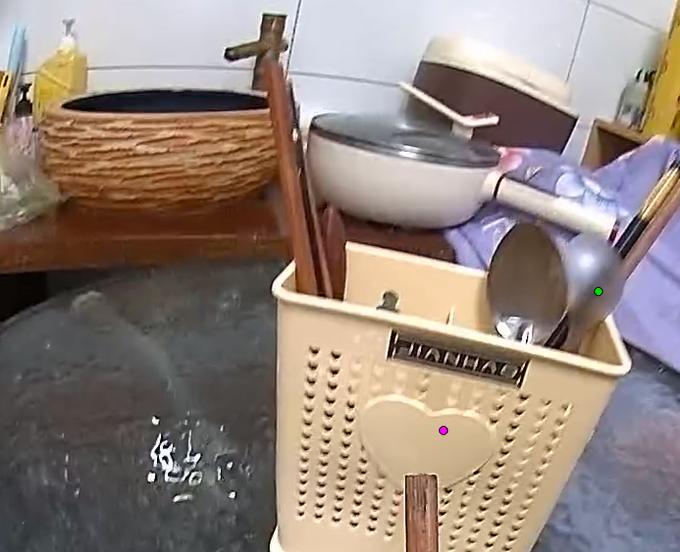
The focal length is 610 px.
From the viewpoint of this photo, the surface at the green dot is 10 in away.
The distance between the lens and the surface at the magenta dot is 9 in.
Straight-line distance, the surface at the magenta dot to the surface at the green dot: 4 in.
